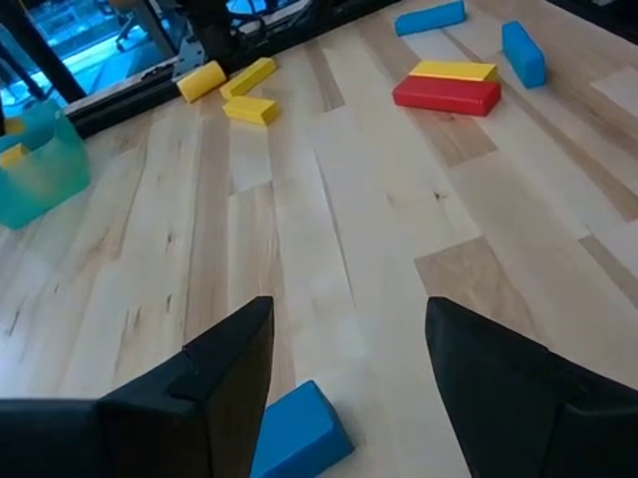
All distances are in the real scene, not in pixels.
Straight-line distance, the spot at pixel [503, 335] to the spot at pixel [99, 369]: 30.2 cm.
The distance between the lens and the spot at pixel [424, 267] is 26.8 cm.
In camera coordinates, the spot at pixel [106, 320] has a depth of 33.7 cm.
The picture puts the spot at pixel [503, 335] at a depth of 8.3 cm.
